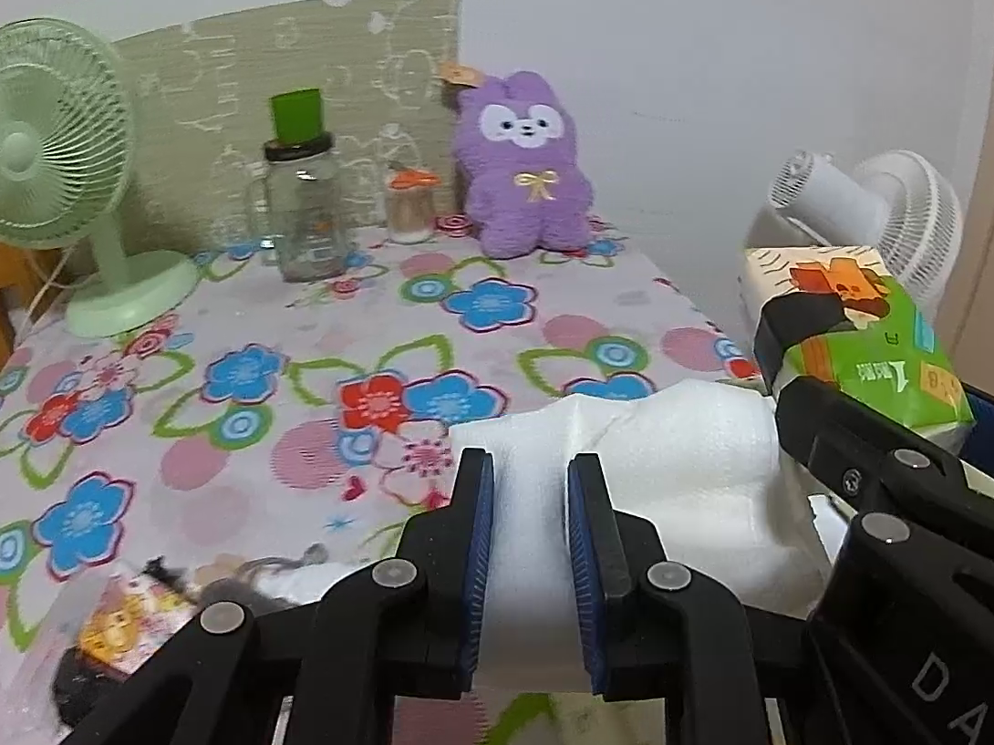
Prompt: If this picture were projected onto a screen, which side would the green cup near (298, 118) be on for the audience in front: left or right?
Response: Left.

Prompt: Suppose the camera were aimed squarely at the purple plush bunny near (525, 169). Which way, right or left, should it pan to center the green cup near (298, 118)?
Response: Left.

